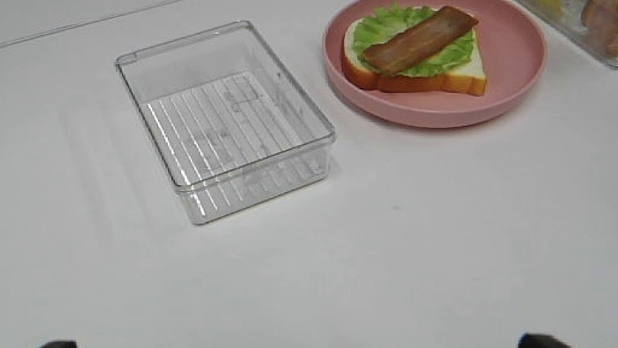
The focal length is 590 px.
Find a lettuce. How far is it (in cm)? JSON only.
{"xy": [391, 19], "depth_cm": 60.1}
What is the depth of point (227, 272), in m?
0.442
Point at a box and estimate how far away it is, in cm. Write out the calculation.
Position in the image: (242, 137)
Endpoints: (156, 148), (296, 82)
Size in pixels = sqrt((296 - 156)^2 + (148 - 82)^2) = 155 px
Physical size: about 13.9 cm
Distance from the camera = focal length * physical size / size in pixels = 590 * 13.9 / 155 = 52.9 cm
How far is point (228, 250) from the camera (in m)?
0.455
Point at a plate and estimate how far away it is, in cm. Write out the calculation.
Position in the image: (512, 44)
Endpoints: (325, 56), (546, 56)
Size in pixels = 546 - 325 = 221 px
Physical size: about 20.4 cm
Distance from the camera = focal length * physical size / size in pixels = 590 * 20.4 / 221 = 54.5 cm
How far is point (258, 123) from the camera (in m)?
0.550
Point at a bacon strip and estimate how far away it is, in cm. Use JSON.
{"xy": [426, 38], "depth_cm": 56.3}
